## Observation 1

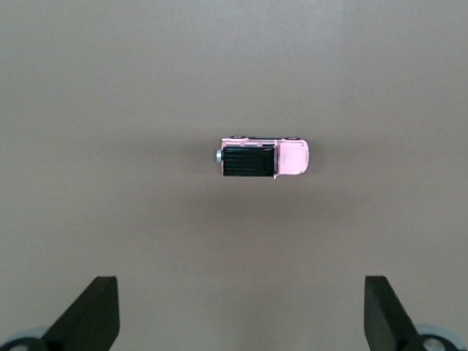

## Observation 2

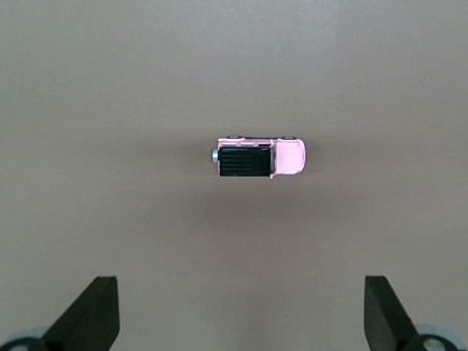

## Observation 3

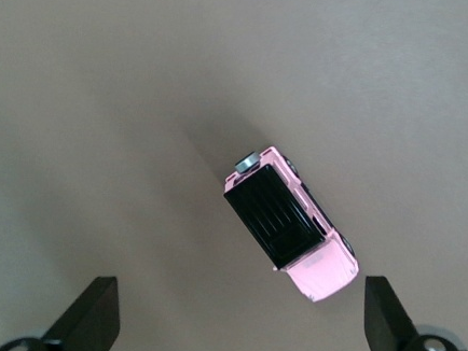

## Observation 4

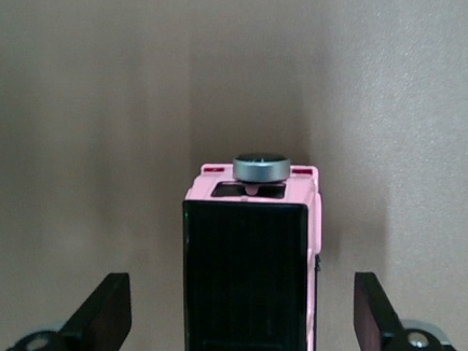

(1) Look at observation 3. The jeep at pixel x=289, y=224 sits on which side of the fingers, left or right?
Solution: Aligning the TCP with the jeep at pixel x=289, y=224 requires a shift to the right.
